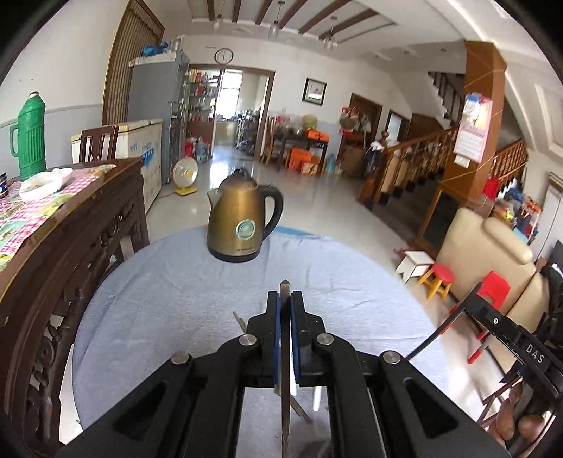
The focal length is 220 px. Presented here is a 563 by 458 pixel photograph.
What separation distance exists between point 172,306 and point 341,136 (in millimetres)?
5150

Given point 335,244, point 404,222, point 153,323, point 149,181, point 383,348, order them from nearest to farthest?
point 153,323 → point 383,348 → point 335,244 → point 149,181 → point 404,222

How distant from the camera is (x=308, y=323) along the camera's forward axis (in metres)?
0.10

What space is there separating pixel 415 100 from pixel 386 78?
93.7cm

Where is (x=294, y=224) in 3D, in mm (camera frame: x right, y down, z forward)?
(142, -180, 2223)

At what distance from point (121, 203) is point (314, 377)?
2.377 feet

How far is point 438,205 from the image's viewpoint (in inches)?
73.22

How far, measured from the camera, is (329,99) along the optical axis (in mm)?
3950

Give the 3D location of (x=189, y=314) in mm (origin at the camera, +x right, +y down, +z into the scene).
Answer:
(-192, 151, 409)

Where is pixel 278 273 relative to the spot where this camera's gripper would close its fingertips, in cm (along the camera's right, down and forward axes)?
(-0.6, 4.9, 44.7)

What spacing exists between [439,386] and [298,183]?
3472 mm

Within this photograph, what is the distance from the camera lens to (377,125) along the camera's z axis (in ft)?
14.69

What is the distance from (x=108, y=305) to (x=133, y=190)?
446 millimetres

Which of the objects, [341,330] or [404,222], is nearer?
[341,330]

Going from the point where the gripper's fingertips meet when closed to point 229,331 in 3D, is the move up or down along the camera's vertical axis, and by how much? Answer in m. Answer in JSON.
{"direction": "down", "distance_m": 0.143}

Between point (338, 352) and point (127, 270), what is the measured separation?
1.890 ft

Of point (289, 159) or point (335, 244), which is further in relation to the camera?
point (289, 159)

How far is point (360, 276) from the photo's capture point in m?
0.63

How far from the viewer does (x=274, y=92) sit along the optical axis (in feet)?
12.13

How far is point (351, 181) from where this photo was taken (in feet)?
14.85

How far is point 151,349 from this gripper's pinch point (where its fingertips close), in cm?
34.6

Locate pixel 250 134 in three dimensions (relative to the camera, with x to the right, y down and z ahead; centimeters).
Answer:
(-68.4, -239.0, 433.7)

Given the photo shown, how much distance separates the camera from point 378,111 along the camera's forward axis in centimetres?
427.6

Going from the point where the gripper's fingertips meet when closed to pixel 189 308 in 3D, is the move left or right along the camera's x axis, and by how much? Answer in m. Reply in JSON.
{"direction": "left", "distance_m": 0.196}

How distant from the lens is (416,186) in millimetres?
2979

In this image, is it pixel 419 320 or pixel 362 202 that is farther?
pixel 362 202

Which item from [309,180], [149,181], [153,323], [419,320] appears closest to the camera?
[153,323]
